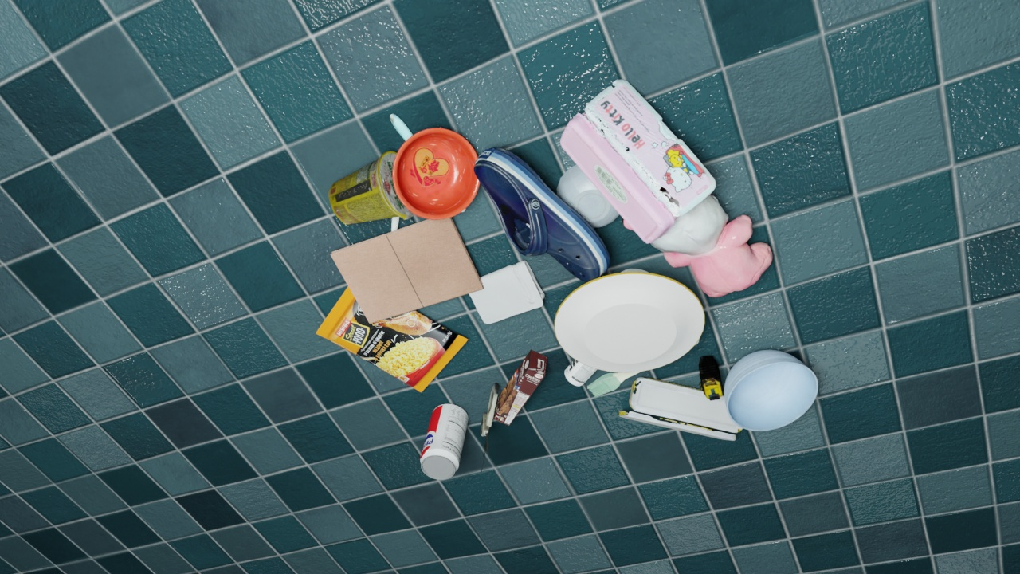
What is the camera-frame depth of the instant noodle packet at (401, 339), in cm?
127.9
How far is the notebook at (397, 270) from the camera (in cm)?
117.9
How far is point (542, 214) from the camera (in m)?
1.014
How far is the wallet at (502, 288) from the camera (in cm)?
119.9
